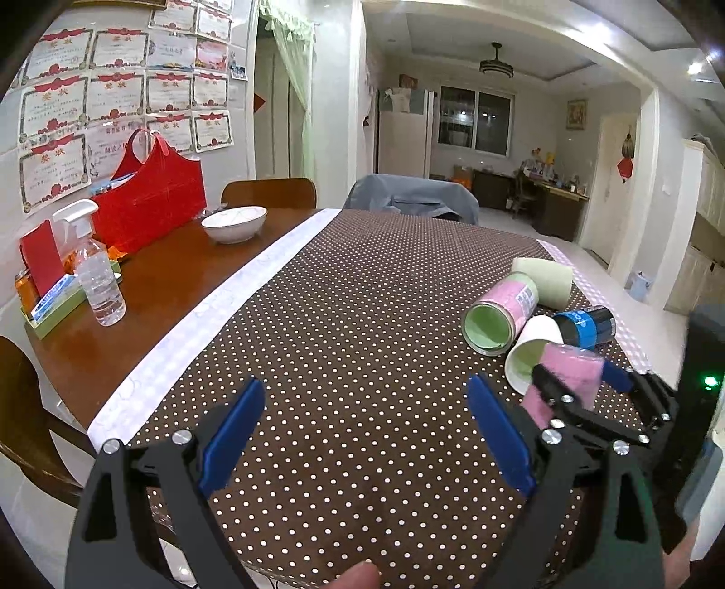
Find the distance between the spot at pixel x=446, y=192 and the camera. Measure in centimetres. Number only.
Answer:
98.4
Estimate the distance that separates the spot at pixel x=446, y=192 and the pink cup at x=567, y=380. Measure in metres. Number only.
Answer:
0.974
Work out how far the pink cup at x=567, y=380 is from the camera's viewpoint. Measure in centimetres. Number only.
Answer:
15.7
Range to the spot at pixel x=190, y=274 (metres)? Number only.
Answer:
0.474
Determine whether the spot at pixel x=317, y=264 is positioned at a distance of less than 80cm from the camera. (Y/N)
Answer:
Y
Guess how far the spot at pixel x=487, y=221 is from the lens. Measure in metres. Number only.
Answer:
3.539
